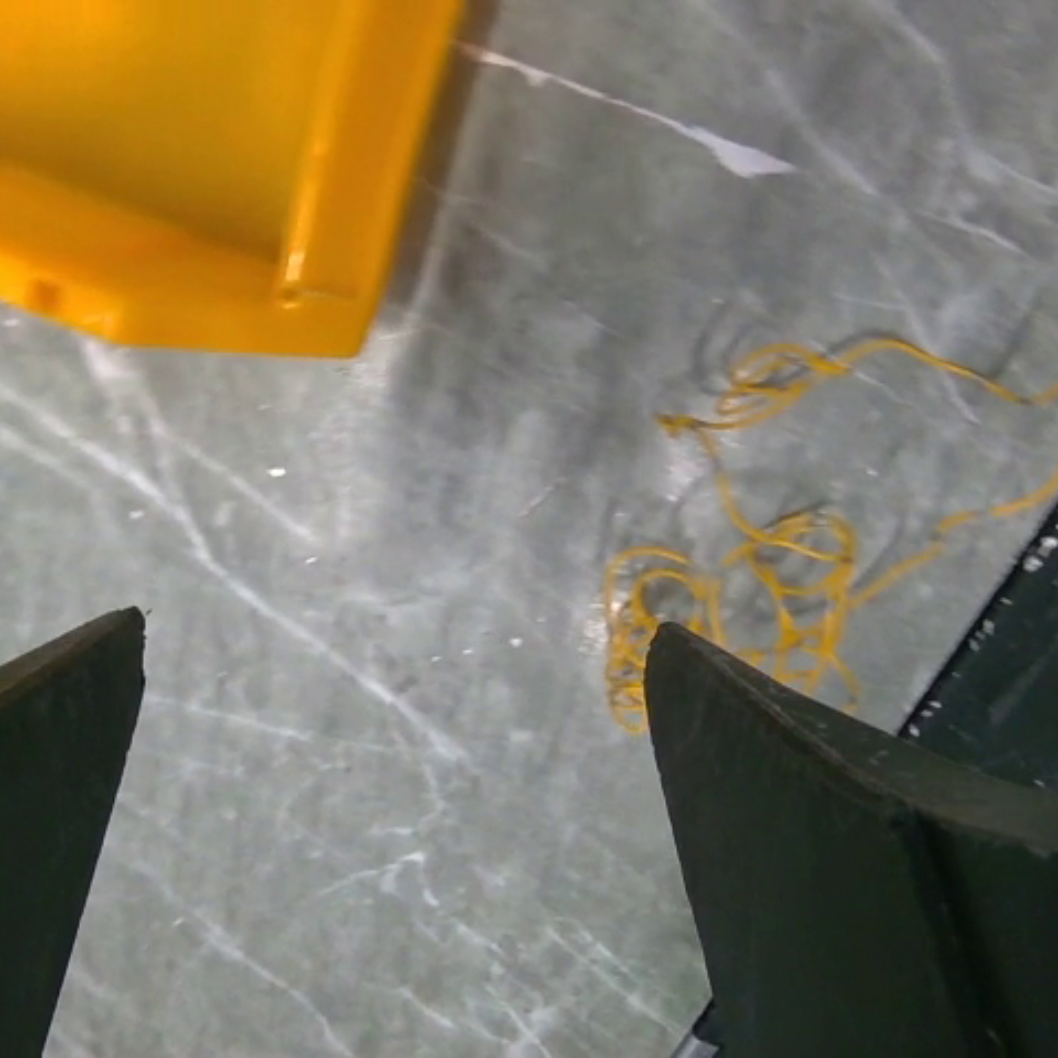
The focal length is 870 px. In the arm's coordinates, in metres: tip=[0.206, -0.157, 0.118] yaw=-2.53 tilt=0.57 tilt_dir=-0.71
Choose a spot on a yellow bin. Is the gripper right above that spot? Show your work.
Yellow bin: pixel (144, 170)
Spot straight below the gripper: (469, 474)
Gap right in the picture ≈ -0.089 m
Gap up in the picture ≈ 0.083 m
Picture right, in the arm's axes = (cos(yaw), sin(yaw)) = (cos(-2.53), sin(-2.53)) = (-0.819, -0.574)
Picture up, in the arm's axes = (-sin(yaw), cos(yaw)) = (0.574, -0.819)
Move = gap right × picture right + gap up × picture up = -0.089 × (-0.819, -0.574) + 0.083 × (0.574, -0.819) = (0.121, -0.017) m
Goal = tip + move = (0.206, -0.157) + (0.121, -0.017) = (0.327, -0.174) m
Distance to move = √(0.121² + (-0.017)²) = 0.122 m
Lined up (within 0.02 m)? 0.122 ≥ 0.02, so no
